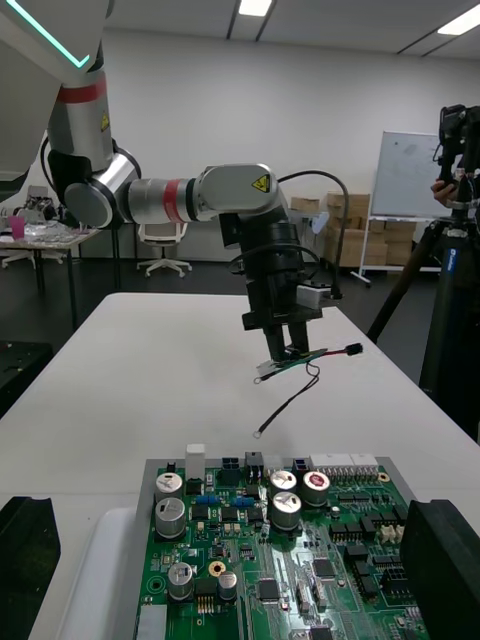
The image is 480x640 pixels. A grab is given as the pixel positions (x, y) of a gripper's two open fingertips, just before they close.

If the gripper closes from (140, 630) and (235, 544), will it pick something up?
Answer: Yes

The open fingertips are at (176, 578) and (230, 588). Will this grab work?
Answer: No

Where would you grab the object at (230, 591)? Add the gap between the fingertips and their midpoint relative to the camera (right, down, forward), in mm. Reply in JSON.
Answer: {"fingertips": [[148, 594], [252, 581]], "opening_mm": 55, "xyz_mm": [-17, 139, 203]}

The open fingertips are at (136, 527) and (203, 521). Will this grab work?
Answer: Yes

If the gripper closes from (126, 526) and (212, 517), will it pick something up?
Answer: Yes

